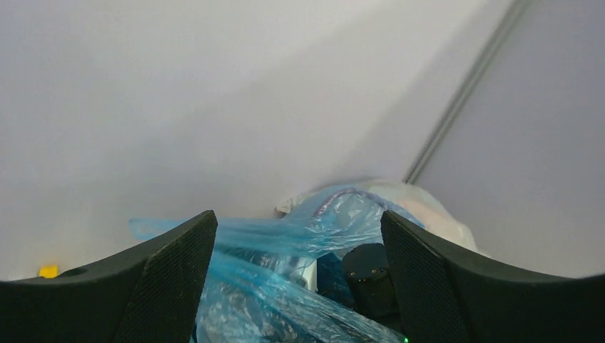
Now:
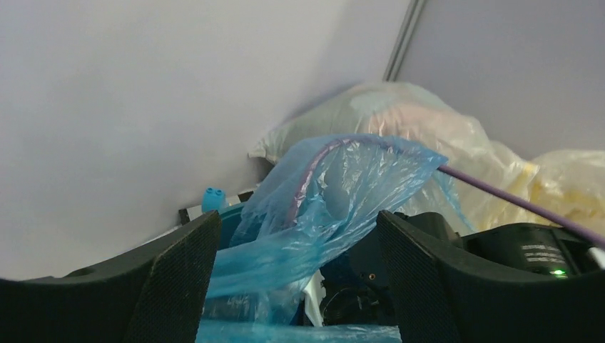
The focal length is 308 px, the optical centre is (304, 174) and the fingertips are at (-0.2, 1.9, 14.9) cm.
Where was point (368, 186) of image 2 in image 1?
[365, 222]
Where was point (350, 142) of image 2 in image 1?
[360, 192]
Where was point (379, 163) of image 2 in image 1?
[376, 212]
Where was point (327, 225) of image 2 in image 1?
[332, 228]
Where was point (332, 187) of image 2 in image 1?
[341, 213]
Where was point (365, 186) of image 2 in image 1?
[362, 220]
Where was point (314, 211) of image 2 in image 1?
[328, 218]
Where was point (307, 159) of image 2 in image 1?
[330, 195]
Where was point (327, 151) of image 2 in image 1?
[345, 192]
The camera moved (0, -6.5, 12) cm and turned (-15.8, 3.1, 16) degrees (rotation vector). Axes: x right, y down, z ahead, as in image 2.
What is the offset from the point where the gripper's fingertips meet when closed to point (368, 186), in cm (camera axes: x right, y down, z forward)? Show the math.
In image 1: (365, 222)
Lens distortion: small
Without the rotation = (365, 222) rotated by (15.8, -3.1, -16) degrees = (347, 121)
Disparity in y = 121 − 186 = -65 px
Pixels from centre = 121 − 174 = -53 px
Depth = (focal length × move down − pixels from centre × move ahead) ÷ disparity = (308 × (-6.5) − (-53) × 12) ÷ (-65) = (-2002 − (-636)) ÷ (-65) = -1366 ÷ (-65) = 21.0 cm
Right of the camera = (x − centre x) × depth ÷ focal length = (368 − 304) × 21.0 ÷ 308 = 4.4 cm
Down from the camera = (y − centre y) × depth ÷ focal length = (186 − 174) × 21.0 ÷ 308 = 0.8 cm
From the fingertips = (right, down, depth) − fingertips = (4.4, 0.8, 21.0) − (-0.2, 1.9, 14.9) = (4.6, -1.1, 6.1) cm
Would closing now pinch that exact spot? no
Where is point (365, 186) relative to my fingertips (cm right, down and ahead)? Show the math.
In image 1: (362, 220)
Lens distortion: small
Without the rotation = (362, 220) rotated by (15.8, -3.1, -16) degrees = (344, 120)
Disparity in y = 120 − 186 = -66 px
Pixels from centre = 120 − 174 = -54 px
Depth = (focal length × move down − pixels from centre × move ahead) ÷ disparity = (308 × (-6.5) − (-54) × 12) ÷ (-66) = (-2002 − (-648)) ÷ (-66) = -1354 ÷ (-66) = 20.5 cm
Right of the camera = (x − centre x) × depth ÷ focal length = (365 − 304) × 20.5 ÷ 308 = 4.1 cm
Down from the camera = (y − centre y) × depth ÷ focal length = (186 − 174) × 20.5 ÷ 308 = 0.8 cm
From the fingertips = (right, down, depth) − fingertips = (4.1, 0.8, 20.5) − (-0.2, 1.9, 14.9) = (4.3, -1.1, 5.6) cm
Would closing now pinch that exact spot? no
